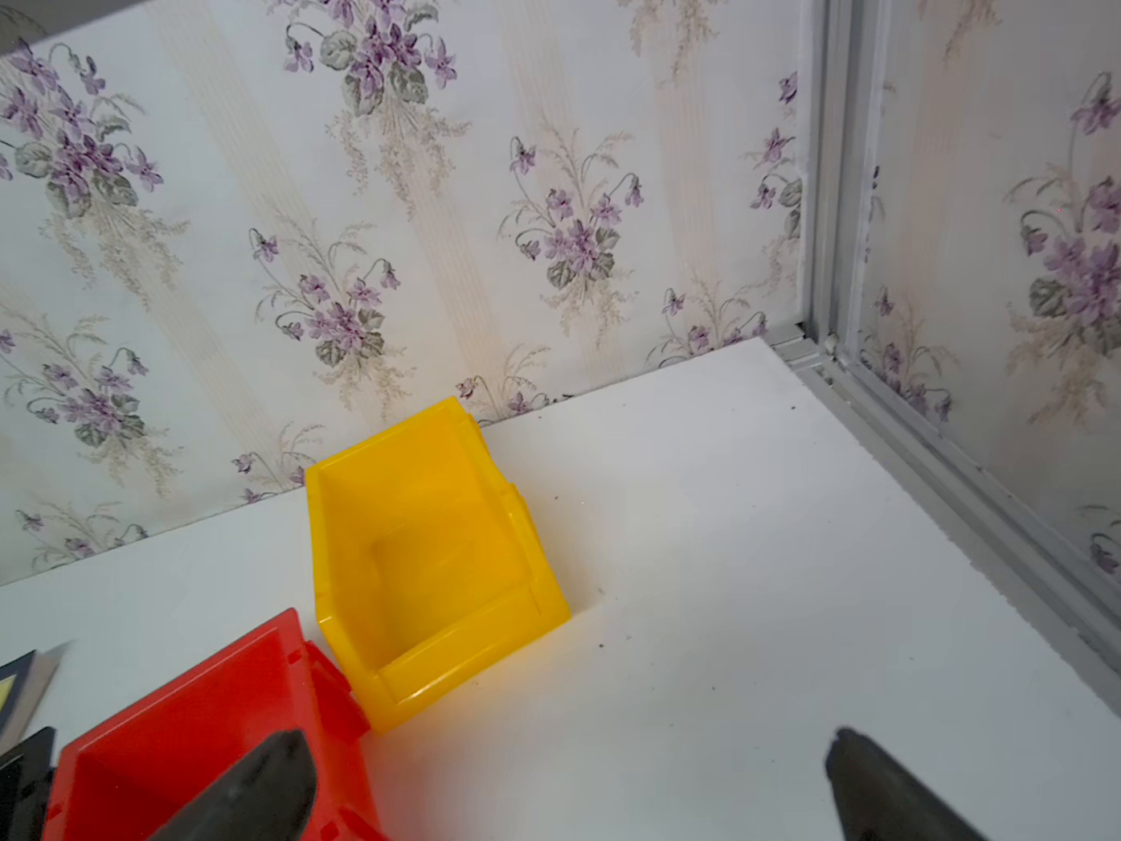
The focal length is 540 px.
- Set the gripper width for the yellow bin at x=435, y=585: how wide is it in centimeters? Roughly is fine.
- around 12 centimetres
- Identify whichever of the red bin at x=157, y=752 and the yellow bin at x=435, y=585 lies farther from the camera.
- the yellow bin
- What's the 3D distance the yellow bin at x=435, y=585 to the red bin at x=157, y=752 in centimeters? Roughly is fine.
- around 17 centimetres
